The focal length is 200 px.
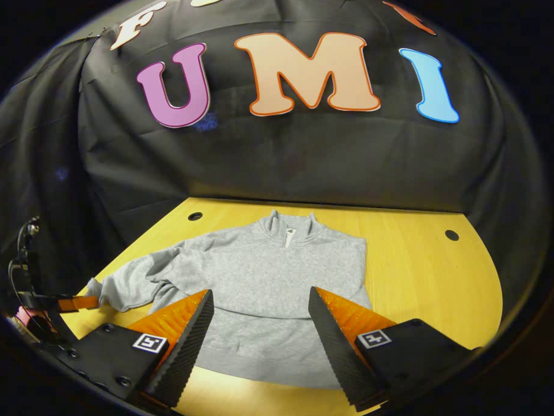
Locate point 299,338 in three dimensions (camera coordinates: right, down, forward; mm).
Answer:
(43, 243, 254)

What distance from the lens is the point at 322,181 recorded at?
0.575 m

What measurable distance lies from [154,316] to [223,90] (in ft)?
1.979

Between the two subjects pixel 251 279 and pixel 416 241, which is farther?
pixel 416 241

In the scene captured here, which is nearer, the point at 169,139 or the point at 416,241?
the point at 416,241

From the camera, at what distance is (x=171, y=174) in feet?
2.175

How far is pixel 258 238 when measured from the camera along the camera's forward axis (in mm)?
505

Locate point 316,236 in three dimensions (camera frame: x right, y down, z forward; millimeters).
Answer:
(100, 79, 476)

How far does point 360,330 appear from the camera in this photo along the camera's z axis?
0.079m

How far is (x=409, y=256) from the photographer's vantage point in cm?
38.4

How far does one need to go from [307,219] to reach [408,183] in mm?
353

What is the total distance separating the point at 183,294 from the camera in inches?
13.69

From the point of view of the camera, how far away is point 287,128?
0.511 metres

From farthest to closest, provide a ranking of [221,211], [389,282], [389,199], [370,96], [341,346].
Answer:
[221,211] > [389,199] > [370,96] > [389,282] > [341,346]

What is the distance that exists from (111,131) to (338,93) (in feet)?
2.778

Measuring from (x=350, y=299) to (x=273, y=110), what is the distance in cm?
54.3

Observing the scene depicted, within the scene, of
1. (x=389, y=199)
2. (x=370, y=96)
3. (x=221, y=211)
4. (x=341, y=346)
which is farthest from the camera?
(x=221, y=211)

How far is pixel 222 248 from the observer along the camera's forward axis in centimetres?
48.5

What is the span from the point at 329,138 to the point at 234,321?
546 mm

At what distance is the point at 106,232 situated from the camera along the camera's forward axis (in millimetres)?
668

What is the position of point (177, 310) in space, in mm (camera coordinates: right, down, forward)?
(-64, 77, 99)

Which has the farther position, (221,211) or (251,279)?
(221,211)

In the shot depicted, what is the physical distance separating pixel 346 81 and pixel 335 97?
0.070 meters
